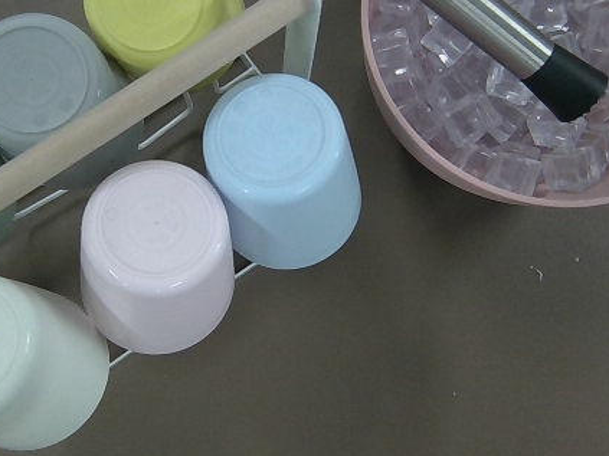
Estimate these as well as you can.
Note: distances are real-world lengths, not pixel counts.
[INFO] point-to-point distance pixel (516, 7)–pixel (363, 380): 23.2 cm
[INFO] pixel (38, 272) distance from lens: 40.5 cm
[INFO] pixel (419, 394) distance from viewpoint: 41.2 cm
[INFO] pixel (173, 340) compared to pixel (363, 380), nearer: Pixel (173, 340)
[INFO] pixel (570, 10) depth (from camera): 39.5 cm
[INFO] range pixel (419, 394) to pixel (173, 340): 17.8 cm
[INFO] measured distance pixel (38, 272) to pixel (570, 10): 35.4 cm
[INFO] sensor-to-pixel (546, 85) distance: 35.5 cm
